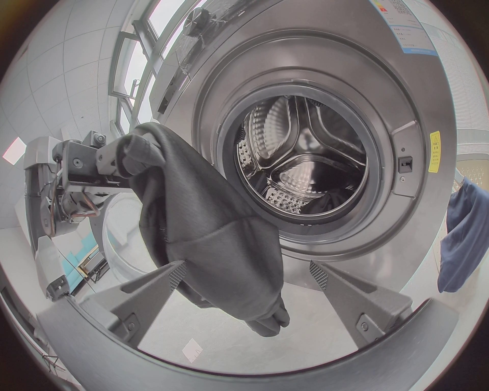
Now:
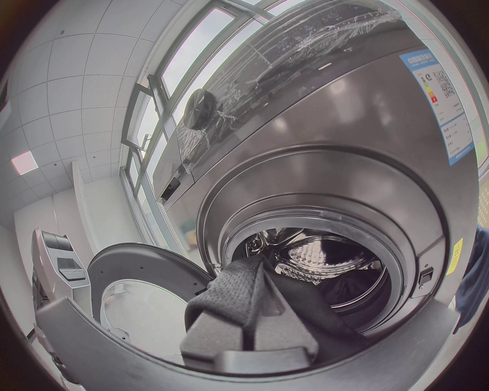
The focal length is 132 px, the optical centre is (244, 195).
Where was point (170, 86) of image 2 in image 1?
[158, 28]
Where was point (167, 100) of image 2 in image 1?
[155, 41]
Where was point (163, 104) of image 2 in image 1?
[151, 46]
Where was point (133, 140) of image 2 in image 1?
[121, 90]
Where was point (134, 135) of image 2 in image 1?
[121, 85]
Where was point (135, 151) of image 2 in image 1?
[124, 100]
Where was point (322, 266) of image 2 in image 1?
[308, 190]
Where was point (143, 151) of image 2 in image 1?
[132, 99]
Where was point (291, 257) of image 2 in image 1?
[281, 181]
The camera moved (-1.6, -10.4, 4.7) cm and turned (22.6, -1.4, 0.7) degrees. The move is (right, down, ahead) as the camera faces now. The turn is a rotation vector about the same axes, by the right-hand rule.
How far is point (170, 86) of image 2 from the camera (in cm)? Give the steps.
Match in image 1: (158, 28)
Lens distortion: too large to triangulate
Estimated depth ≈ 123.1 cm
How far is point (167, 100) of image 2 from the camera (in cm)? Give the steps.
Match in image 1: (155, 41)
Lens distortion: too large to triangulate
Estimated depth ≈ 131.2 cm
